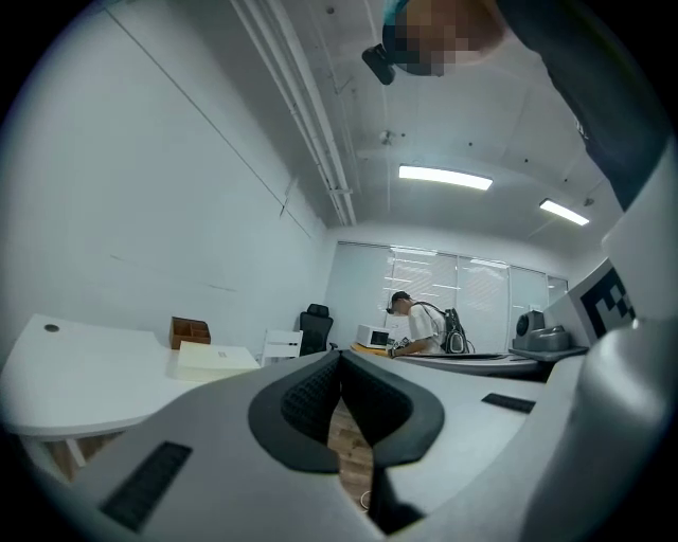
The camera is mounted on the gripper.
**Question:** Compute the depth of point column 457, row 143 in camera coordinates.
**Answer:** The z-distance from the camera to point column 457, row 143 is 1.71 metres.

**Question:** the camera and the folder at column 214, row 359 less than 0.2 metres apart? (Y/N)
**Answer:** N

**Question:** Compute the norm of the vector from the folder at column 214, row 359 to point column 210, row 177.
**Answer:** Straight-line distance, the folder at column 214, row 359 to point column 210, row 177: 1.22 metres.

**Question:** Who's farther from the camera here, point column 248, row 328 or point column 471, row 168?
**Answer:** As for point column 248, row 328 and point column 471, row 168, the farther away is point column 471, row 168.

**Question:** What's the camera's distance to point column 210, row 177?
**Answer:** Point column 210, row 177 is at a depth of 0.89 metres.

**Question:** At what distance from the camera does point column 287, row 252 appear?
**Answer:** Point column 287, row 252 lies at roughly 2.04 metres from the camera.

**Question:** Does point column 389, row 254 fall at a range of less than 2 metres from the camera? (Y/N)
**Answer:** N

